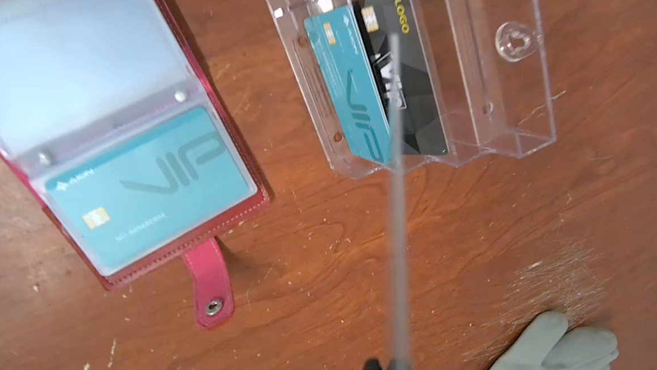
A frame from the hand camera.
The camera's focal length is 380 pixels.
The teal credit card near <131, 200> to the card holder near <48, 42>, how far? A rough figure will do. 8 cm
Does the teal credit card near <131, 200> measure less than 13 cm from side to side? Yep
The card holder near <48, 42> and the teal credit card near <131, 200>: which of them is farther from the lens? The teal credit card
